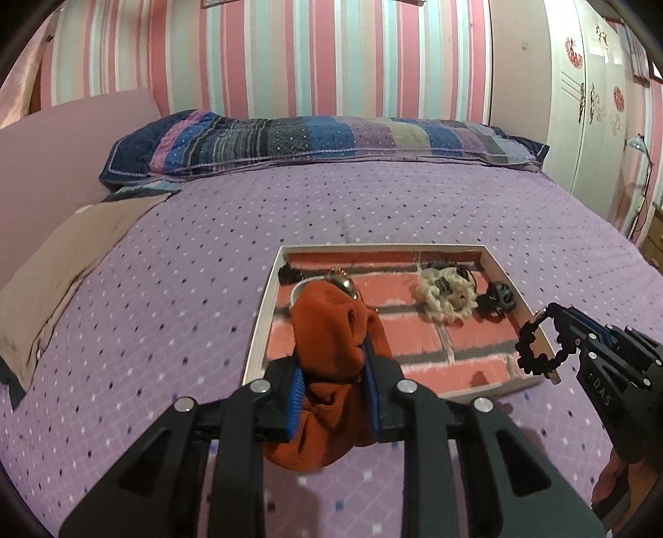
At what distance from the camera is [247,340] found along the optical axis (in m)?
0.282

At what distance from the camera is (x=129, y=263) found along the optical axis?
0.405 m

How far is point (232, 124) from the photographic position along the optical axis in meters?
1.087

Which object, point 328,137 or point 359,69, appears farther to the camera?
point 359,69

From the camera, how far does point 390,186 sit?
26.80 inches

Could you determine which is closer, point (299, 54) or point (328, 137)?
point (328, 137)

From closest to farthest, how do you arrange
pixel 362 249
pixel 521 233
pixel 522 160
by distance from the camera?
pixel 362 249 → pixel 521 233 → pixel 522 160

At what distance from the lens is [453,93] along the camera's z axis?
4.169 ft

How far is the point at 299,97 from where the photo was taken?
1.265 meters

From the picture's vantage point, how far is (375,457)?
0.570 feet

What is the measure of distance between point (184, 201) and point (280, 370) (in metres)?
0.751

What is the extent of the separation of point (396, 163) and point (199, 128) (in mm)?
940

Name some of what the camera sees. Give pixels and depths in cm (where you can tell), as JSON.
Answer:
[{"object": "tan cloth", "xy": [62, 265]}, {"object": "plain pink headboard", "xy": [62, 140]}, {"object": "bed", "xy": [373, 207], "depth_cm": 55.7}, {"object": "wall", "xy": [290, 58], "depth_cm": 109.5}]

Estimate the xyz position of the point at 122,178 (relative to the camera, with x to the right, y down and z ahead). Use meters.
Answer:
(-0.912, -0.404, 0.773)

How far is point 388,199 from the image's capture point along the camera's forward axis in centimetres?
59.3

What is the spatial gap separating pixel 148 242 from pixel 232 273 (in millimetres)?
283

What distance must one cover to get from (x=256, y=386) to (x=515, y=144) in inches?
65.12

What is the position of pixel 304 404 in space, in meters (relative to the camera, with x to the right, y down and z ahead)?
(-0.011, 0.053, 0.092)
